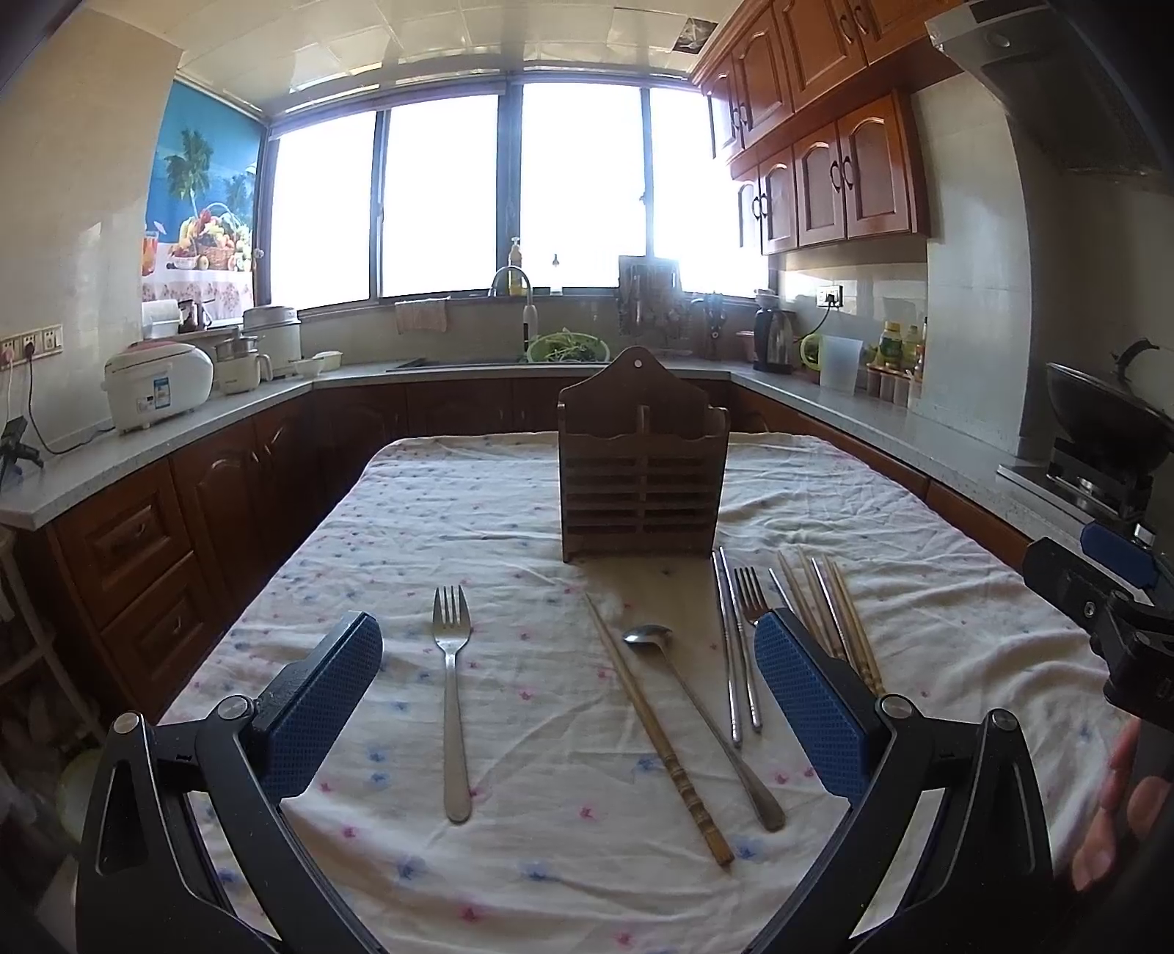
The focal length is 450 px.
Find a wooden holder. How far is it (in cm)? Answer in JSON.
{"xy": [642, 439], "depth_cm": 36.6}
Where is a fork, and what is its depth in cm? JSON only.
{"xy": [450, 610], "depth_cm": 32.1}
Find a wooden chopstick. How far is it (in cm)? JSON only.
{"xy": [703, 820], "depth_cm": 16.5}
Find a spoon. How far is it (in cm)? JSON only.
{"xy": [650, 634], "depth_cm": 30.0}
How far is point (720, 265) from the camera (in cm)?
191.2
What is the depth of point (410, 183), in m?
1.771
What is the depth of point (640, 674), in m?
0.268
